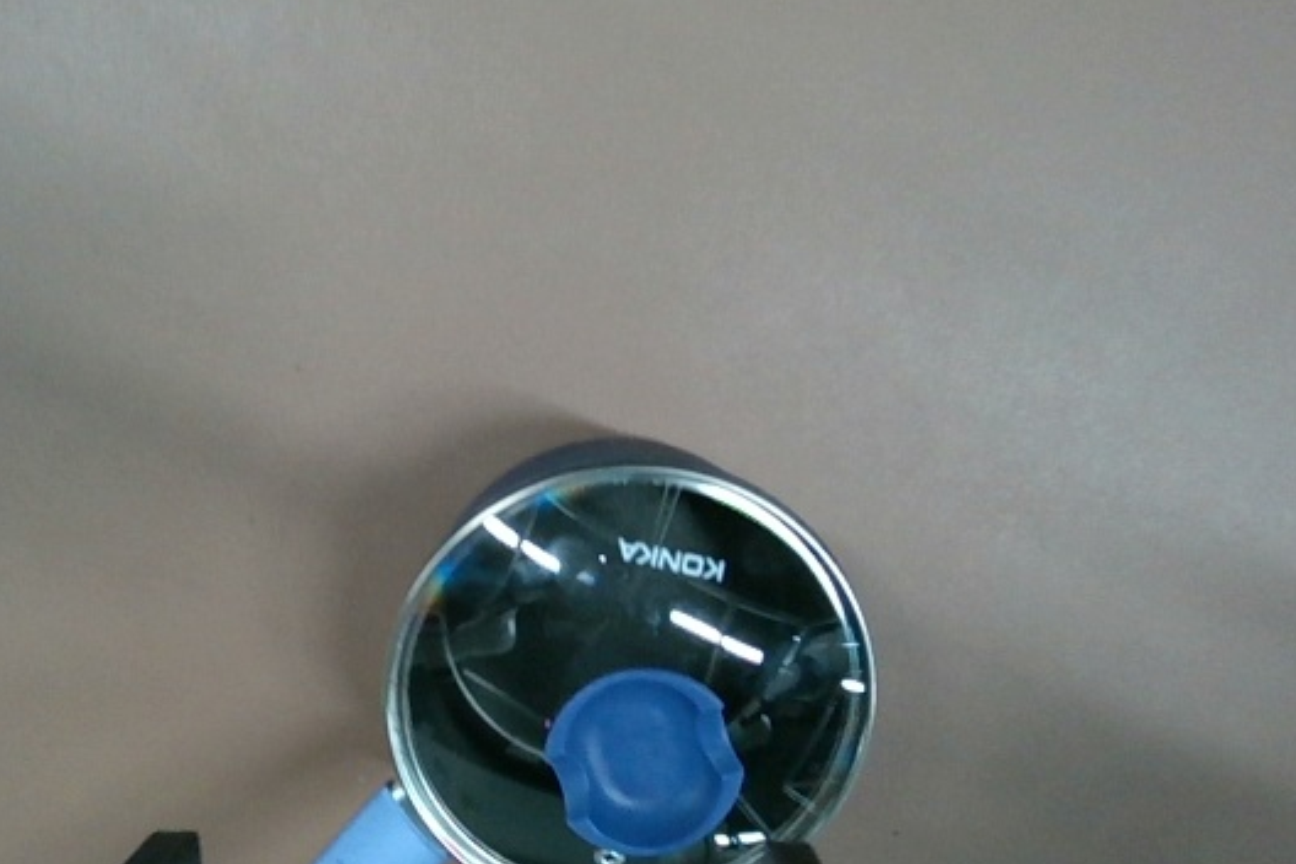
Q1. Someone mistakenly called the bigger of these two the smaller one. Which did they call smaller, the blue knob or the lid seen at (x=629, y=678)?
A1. The lid.

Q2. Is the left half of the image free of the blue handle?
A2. No.

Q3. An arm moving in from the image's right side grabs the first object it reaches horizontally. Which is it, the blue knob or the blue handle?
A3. The blue knob.

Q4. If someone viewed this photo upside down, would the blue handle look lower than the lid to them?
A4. No.

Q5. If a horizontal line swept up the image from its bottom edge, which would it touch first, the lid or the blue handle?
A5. The blue handle.

